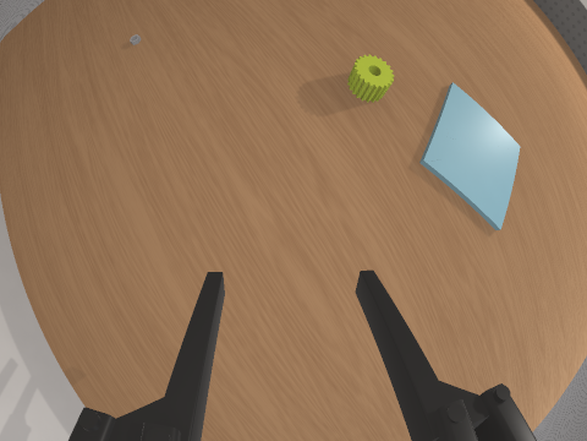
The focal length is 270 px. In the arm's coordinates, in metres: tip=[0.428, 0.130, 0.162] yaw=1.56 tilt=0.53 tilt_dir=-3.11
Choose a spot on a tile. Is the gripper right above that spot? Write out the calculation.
Tile: at (472, 156)
Spot straight below the gripper: (281, 267)
Gap right in the image: about 0.164 m
Gap up in the image: about 0.086 m
Image right, in the arm's axes = (cos(yaw), sin(yaw)) = (cos(1.56), sin(1.56)) = (0.011, 1.000)
Image up, in the arm's axes = (-sin(yaw), cos(yaw)) = (-1.000, 0.011)
Move = gap right * image right + gap up * image up = 0.164 * (0.011, 1.000) + 0.086 * (-1.000, 0.011) = (-0.084, 0.165) m
Goal = tip + move = (0.428, 0.130) + (-0.084, 0.165) = (0.344, 0.295) m
Distance to move = sqrt((-0.084)^2 + 0.165^2) = 0.185 m
Lined up (within 0.02 m)? 0.185 >= 0.02, so no
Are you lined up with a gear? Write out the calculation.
Gear: at (368, 82)
Spot straight below the gripper: (281, 267)
Gap right in the image: about 0.064 m
Gap up in the image: about 0.130 m
Image right, in the arm's axes = (cos(yaw), sin(yaw)) = (cos(1.56), sin(1.56)) = (0.011, 1.000)
Image up, in the arm's axes = (-sin(yaw), cos(yaw)) = (-1.000, 0.011)
Move = gap right * image right + gap up * image up = 0.064 * (0.011, 1.000) + 0.130 * (-1.000, 0.011) = (-0.129, 0.065) m
Goal = tip + move = (0.428, 0.130) + (-0.129, 0.065) = (0.299, 0.195) m
Distance to move = sqrt((-0.129)^2 + 0.065^2) = 0.144 m
Lined up (within 0.02 m)? 0.144 >= 0.02, so no
